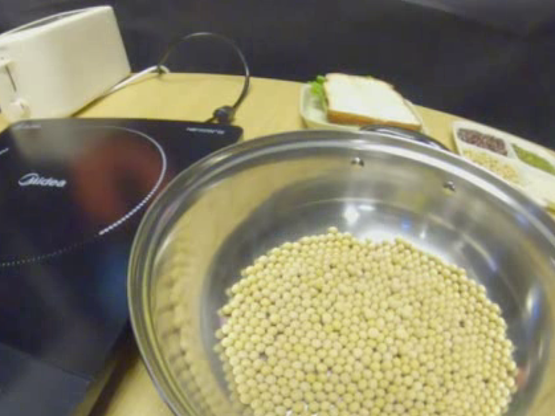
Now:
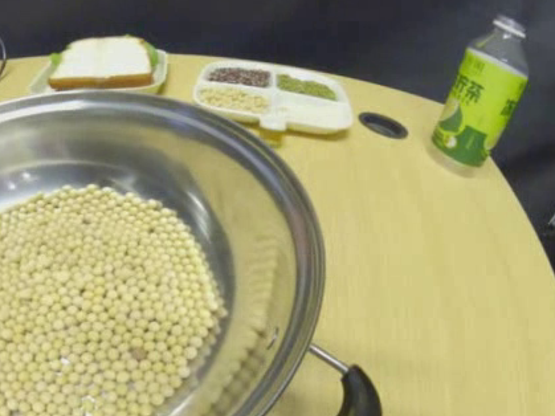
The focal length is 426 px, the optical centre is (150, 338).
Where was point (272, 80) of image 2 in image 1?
[508, 148]
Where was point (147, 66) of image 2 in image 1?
[412, 116]
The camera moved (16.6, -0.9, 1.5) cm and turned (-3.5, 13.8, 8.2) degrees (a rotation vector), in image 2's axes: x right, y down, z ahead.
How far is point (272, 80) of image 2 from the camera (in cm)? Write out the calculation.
In image 1: (508, 148)
Lens distortion: too large to triangulate
Depth by eye ≈ 38.0 cm
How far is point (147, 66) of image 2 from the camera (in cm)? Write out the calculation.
In image 1: (412, 116)
Lens distortion: too large to triangulate
Depth by eye ≈ 36.8 cm
